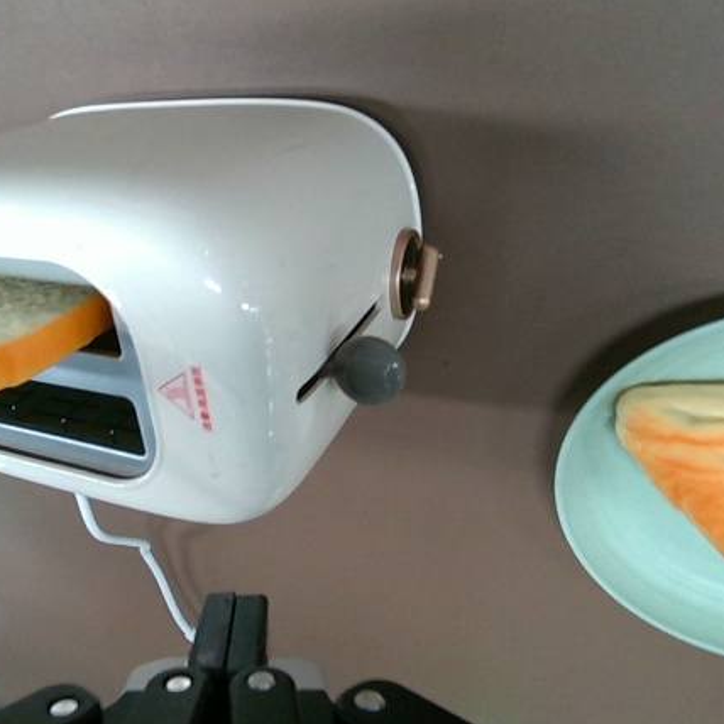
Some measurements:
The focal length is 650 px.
The real-world width of the grey lever knob is close to two centimetres.
The depth of the grey lever knob is twenty-one centimetres.
